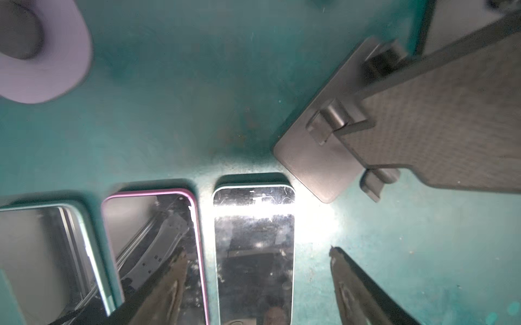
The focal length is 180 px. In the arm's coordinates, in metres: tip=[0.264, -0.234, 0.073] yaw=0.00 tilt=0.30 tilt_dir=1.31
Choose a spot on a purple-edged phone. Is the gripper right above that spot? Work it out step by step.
Purple-edged phone: at (151, 220)
Going straight down, the gripper lands at: (249, 205)
Gap right in the picture ≈ -0.082 m
Gap up in the picture ≈ -0.010 m
Picture right, in the arm's axes = (cos(yaw), sin(yaw)) = (cos(0.00), sin(0.00)) = (1.000, 0.000)
Picture up, in the arm's axes = (-sin(yaw), cos(yaw)) = (0.000, 1.000)
Move = gap right · picture right + gap up · picture up = -0.082 · (1.000, 0.000) + (-0.010) · (0.000, 1.000) = (-0.082, -0.010) m
Target = tip + move = (0.264, -0.234) + (-0.082, -0.010) = (0.182, -0.244) m
Distance to move = √((-0.082)² + (-0.010)²) = 0.083 m
Lined up (within 0.02 m)? 0.083 ≥ 0.02, so no
